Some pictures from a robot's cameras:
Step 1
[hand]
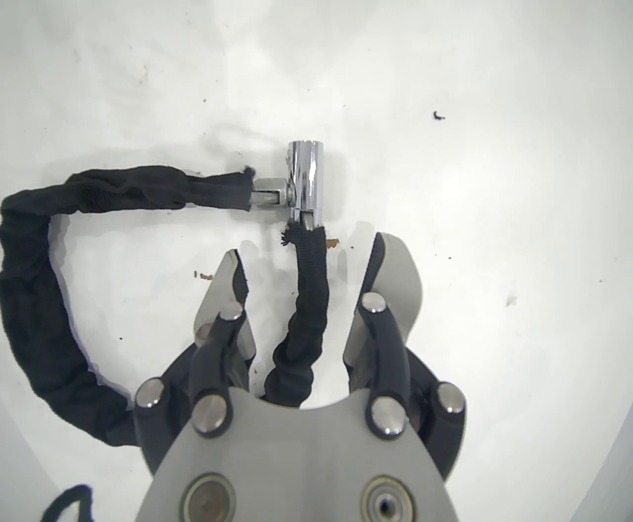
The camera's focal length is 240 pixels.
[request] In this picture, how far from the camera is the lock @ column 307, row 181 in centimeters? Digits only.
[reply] 11.6
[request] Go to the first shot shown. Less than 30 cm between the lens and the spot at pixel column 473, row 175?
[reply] yes
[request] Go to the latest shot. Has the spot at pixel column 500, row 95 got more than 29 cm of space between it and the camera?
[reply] no
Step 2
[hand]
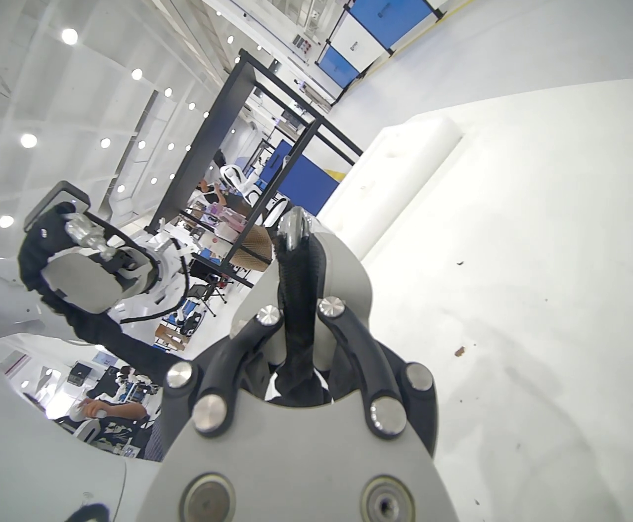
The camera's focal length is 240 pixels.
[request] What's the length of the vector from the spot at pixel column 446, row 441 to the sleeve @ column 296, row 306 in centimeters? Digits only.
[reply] 18.5
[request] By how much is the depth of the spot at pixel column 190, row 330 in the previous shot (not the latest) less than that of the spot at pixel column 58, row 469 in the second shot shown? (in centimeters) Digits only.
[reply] 9.8
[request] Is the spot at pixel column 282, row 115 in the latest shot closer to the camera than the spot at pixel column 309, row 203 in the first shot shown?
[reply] no
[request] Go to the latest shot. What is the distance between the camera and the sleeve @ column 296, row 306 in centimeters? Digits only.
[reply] 10.3
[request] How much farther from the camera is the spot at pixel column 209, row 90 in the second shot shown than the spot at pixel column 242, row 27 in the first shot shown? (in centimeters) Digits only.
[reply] 576.9
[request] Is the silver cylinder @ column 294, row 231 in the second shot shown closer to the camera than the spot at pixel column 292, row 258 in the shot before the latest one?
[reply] yes
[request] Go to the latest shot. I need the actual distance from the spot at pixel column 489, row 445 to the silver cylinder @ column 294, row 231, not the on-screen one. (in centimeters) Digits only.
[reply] 20.4
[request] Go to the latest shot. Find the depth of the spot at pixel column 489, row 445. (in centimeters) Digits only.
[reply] 15.0
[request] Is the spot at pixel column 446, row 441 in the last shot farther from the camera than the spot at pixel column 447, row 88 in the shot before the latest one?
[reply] yes
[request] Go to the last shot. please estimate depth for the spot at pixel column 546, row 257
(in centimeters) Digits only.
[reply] 17.9
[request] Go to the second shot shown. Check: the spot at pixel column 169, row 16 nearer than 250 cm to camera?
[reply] no
